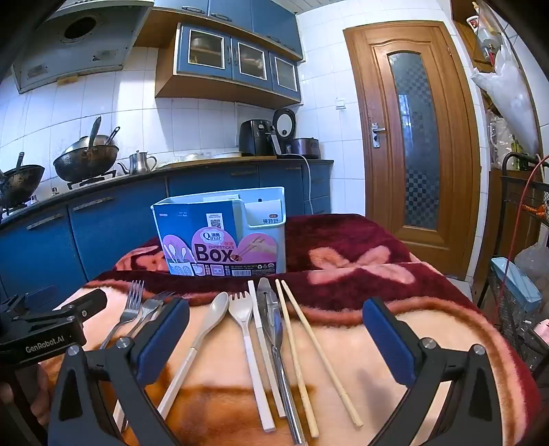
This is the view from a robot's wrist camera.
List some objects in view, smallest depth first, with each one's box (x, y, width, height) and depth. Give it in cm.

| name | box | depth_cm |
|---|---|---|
| wooden chopstick | [275, 279, 44, 159] | 8.8 |
| wooden chopstick | [281, 280, 82, 147] | 9.4 |
| white plastic spoon | [157, 292, 72, 128] | 19.7 |
| white plastic fork | [229, 293, 47, 139] | 20.1 |
| metal fork | [100, 281, 44, 68] | 20.1 |
| metal tongs | [257, 278, 50, 167] | 21.0 |
| blue chopsticks box | [151, 187, 135, 90] | 25.8 |
| silver kettle | [118, 150, 39, 25] | 87.0 |
| black air fryer | [238, 119, 36, 37] | 118.7 |

